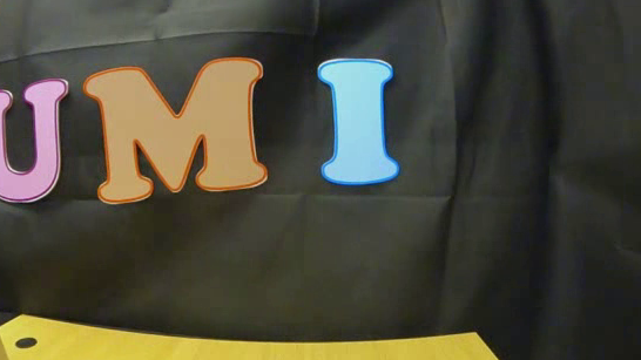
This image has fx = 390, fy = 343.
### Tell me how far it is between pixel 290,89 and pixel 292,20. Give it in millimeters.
That's roughly 175 millimeters.

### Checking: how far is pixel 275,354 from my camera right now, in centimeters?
I'd say 65.9 centimeters.

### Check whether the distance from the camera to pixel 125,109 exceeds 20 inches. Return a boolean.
true

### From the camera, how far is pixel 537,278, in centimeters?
I'd say 80.8 centimeters.

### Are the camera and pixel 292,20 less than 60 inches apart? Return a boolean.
true

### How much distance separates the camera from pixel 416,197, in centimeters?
78.1 centimeters or so.

